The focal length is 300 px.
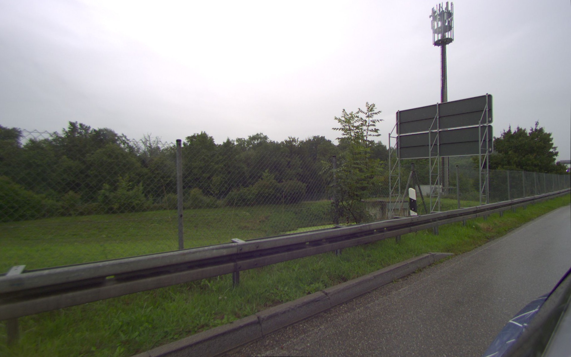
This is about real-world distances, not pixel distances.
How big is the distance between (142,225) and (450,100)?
1354 inches

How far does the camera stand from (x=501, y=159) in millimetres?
30596

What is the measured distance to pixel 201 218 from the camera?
40952 millimetres

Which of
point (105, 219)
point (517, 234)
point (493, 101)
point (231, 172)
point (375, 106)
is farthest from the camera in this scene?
point (231, 172)

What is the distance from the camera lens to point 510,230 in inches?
359

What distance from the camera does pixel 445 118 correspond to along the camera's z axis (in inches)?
572

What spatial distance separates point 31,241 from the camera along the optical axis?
27.9 m

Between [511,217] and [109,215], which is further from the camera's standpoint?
[109,215]

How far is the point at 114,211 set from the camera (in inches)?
1438

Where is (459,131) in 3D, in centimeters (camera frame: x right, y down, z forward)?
(846, -202, 1404)

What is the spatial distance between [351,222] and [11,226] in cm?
4580

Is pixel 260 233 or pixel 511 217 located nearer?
pixel 511 217

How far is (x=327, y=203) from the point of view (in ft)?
17.4

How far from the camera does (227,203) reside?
1831 inches

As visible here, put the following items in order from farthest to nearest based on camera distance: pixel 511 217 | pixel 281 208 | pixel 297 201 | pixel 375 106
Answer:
pixel 297 201 → pixel 281 208 → pixel 511 217 → pixel 375 106

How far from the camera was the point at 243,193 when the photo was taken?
48.4 metres

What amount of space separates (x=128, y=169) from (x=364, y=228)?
44.5m

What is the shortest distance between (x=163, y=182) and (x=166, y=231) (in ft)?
79.4

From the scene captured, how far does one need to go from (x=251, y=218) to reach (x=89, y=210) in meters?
20.8

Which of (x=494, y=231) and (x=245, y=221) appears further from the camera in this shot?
(x=245, y=221)

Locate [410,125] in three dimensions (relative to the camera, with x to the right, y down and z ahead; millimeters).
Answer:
(6943, -2566, 15889)

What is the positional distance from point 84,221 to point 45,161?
2367cm

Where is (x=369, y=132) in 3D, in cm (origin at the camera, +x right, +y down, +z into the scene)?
(166, -78, 560)
